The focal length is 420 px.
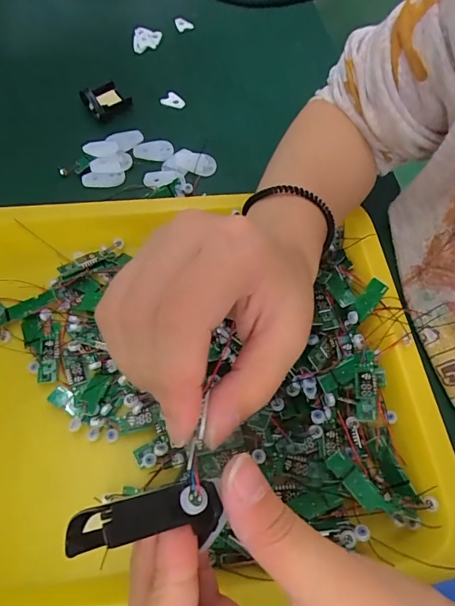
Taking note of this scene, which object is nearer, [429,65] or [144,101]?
[429,65]

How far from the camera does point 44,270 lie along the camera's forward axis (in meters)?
0.33

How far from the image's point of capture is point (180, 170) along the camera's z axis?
0.37 m

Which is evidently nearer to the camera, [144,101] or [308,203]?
[308,203]

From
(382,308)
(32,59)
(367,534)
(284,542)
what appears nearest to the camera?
(284,542)

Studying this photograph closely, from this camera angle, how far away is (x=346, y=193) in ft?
0.95

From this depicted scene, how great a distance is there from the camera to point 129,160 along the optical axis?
37.2 cm

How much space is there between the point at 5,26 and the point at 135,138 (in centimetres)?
23.7

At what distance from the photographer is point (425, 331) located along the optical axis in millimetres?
292

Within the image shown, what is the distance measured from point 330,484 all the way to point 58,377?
0.18 meters

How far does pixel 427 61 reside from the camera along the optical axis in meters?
0.23

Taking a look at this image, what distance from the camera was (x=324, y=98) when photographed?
1.017ft

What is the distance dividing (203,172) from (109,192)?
8.3 centimetres

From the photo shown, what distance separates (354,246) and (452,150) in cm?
8.7

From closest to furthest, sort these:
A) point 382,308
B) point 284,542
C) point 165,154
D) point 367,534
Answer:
1. point 284,542
2. point 367,534
3. point 382,308
4. point 165,154

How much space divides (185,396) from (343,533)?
0.15 metres

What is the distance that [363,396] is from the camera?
0.26m

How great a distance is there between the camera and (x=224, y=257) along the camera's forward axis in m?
0.14

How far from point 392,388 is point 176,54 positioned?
0.42 metres

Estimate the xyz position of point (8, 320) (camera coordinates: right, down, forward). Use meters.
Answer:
(-0.150, 0.012, 0.290)

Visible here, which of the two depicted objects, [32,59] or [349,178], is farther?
[32,59]

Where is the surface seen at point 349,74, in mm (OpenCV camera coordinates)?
(81, -152, 281)

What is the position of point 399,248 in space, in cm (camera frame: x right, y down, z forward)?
(13.3, -4.2, 32.8)
